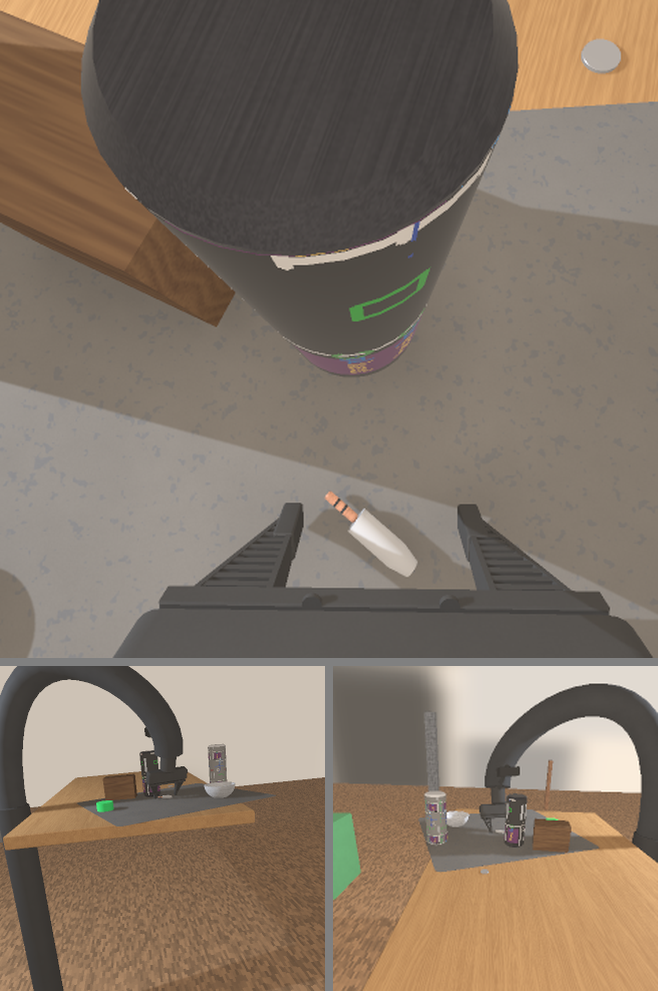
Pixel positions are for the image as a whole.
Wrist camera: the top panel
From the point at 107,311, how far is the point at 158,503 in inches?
3.26

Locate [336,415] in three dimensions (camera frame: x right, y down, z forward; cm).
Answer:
(0.4, 3.5, 17.0)

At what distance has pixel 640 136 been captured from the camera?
18.2cm

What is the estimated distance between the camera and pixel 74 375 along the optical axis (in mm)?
186

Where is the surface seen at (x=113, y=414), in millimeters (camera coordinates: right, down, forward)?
(-86, 35, 180)

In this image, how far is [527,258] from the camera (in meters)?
0.175

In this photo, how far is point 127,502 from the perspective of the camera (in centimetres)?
17.2

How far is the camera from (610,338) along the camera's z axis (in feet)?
0.539

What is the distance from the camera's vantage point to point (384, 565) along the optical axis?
156mm

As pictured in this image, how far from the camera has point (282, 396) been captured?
17.4 centimetres

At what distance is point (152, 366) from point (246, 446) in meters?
0.052

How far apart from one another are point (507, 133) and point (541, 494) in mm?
157

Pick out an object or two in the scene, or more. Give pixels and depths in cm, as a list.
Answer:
- coin (601, 55): 19.1 cm
- block (47, 160): 12.9 cm
- plug (377, 538): 14.9 cm
- can (306, 148): 4.4 cm

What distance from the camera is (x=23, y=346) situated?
191 mm

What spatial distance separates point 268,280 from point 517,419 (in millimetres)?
140
